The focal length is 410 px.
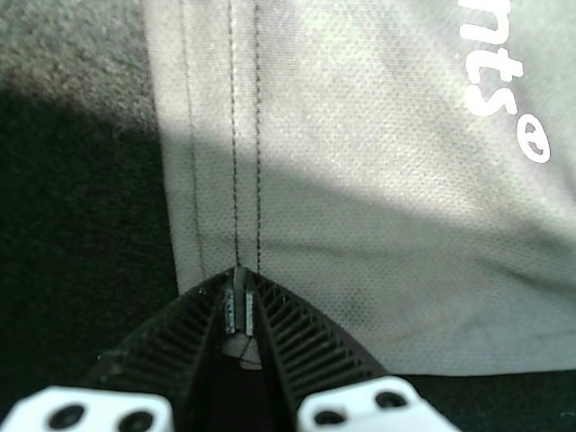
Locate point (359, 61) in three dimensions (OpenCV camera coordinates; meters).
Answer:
(0.023, -0.043, 0.118)

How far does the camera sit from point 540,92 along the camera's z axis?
12.8cm

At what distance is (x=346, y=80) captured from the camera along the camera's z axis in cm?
11.9

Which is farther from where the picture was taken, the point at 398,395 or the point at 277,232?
the point at 277,232

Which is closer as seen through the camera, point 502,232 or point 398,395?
point 398,395

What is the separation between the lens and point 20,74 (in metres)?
0.114

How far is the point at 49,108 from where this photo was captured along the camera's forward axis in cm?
11.7

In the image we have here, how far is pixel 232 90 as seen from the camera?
0.114m

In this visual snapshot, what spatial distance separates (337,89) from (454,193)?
49 millimetres

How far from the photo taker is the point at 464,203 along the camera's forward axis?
130mm

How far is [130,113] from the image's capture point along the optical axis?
0.118 meters

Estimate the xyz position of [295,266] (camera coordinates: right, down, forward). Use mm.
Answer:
(6, 18, 128)

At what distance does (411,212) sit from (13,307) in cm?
13.1

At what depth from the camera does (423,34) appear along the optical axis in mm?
119

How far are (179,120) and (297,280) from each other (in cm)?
6.0

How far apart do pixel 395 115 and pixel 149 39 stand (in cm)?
7.3

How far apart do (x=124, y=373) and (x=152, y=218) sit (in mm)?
55

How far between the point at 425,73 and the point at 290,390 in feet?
0.308

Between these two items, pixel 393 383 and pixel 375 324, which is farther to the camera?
pixel 375 324

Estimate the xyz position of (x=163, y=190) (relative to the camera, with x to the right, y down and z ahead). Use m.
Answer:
(-0.034, -0.006, 0.122)

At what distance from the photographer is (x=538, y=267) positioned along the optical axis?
13.7cm
